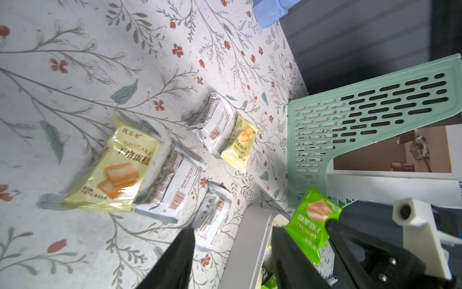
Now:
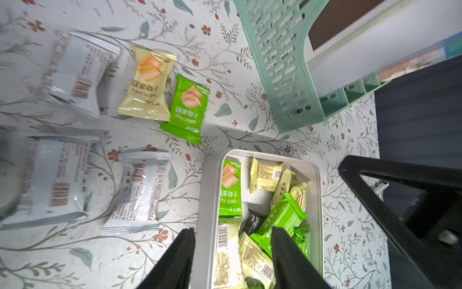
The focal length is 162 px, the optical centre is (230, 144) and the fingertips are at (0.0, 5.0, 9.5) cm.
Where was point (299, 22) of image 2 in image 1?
[329, 149]
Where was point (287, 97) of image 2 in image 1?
[303, 185]
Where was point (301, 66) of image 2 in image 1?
[322, 173]
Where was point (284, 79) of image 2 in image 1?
[307, 173]
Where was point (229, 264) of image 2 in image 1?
out of view
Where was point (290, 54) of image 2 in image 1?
[316, 161]
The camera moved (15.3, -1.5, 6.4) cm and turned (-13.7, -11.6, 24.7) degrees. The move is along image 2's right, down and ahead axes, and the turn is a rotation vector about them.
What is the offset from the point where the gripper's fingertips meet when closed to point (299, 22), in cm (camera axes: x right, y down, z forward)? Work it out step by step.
In image 1: (329, 149)
Lens distortion: small
With the camera's turn undone = (329, 149) rotated by (13.7, 11.6, -24.7) degrees = (370, 48)
Parallax in x = 370 − 299 = 71 px
Pixels from centre = 370 − 230 = 140 px
Depth = (focal length × move right − pixels from centre × move ahead) ÷ parallax = (162 × 15.3 − 140 × 6.4) ÷ 71 = (2478.6 − 896) ÷ 71 = 1582.6 ÷ 71 = 22.3 cm
Right of the camera ≈ 9.5 cm
Down from the camera ≈ -15.7 cm
From the fingertips = (right, down, depth) − fingertips = (9.5, -15.7, 22.3) − (0.0, 5.0, 9.5) = (9.5, -20.7, 12.8) cm
Is that point where the fingertips would close? no
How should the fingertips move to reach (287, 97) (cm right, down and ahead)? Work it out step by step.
In image 1: (303, 185)
Lens distortion: small
With the camera's turn undone = (303, 185) rotated by (13.7, 11.6, -24.7) degrees = (349, 104)
Parallax in x = 349 − 287 = 62 px
Pixels from centre = 349 − 230 = 119 px
Depth = (focal length × move right − pixels from centre × move ahead) ÷ parallax = (162 × 15.3 − 119 × 6.4) ÷ 62 = (2478.6 − 761.6) ÷ 62 = 1717 ÷ 62 = 27.7 cm
Right of the camera ≈ 9.7 cm
Down from the camera ≈ -7.5 cm
From the fingertips = (right, down, depth) − fingertips = (9.7, -7.5, 27.7) − (0.0, 5.0, 9.5) = (9.7, -12.5, 18.2) cm
Is that point where the fingertips would close? no
